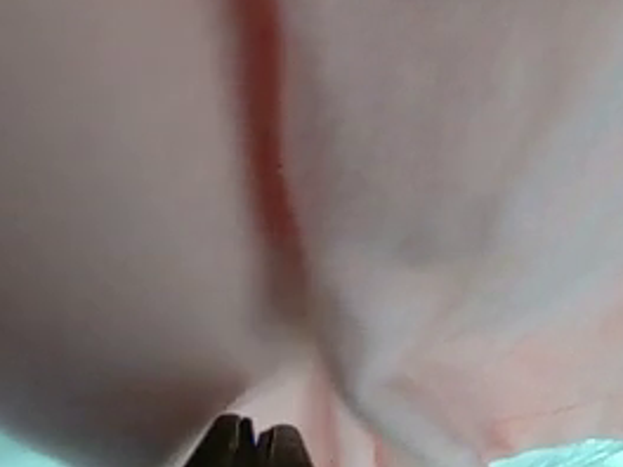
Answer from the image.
1. Distance of pixel (282, 88) from the lens?
A: 0.06 m
B: 0.04 m
C: 0.10 m
C
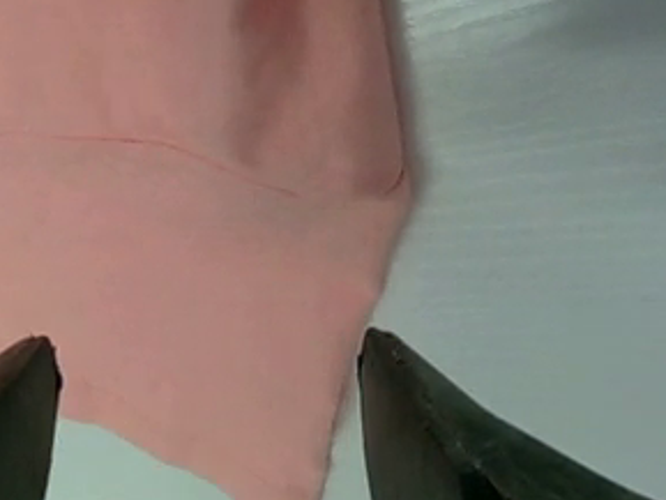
2. Distance of pixel (420, 321) from the lens?
A: 0.24 m
B: 0.11 m
C: 0.05 m
D: 0.51 m
A
